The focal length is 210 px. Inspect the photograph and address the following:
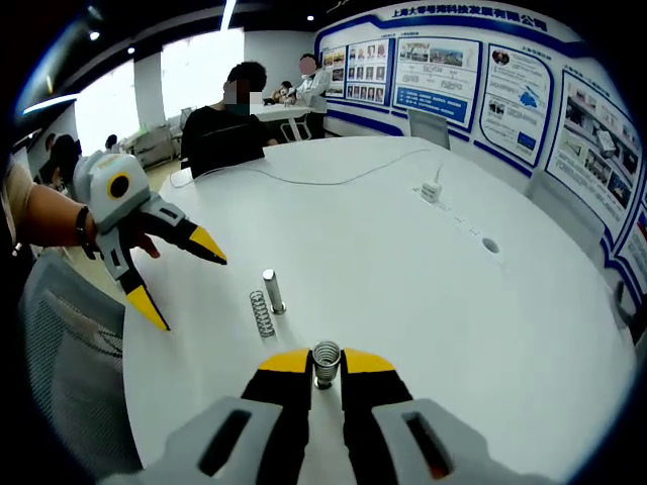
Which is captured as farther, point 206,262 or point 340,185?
point 340,185

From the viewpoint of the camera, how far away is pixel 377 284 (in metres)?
0.249

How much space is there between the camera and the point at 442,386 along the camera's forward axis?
0.503 feet

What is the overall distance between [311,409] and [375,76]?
3.415m

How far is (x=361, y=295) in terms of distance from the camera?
23.7cm

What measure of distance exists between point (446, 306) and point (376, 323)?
3.69 inches

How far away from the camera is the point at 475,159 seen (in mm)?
1600

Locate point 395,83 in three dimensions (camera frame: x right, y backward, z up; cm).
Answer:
(87.7, -202.2, 214.5)

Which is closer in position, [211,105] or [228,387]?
[228,387]

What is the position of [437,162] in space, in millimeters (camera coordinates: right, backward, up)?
(392, -645, 314)

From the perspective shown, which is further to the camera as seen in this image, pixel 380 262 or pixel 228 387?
pixel 380 262

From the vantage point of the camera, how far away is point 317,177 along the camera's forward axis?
0.468 metres

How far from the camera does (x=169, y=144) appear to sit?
2.961 m

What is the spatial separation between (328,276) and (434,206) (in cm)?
28.7

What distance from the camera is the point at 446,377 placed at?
16.0 cm

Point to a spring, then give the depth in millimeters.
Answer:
(326, 356), 119 millimeters

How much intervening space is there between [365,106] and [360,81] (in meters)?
0.466

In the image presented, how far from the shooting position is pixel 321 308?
223 millimetres
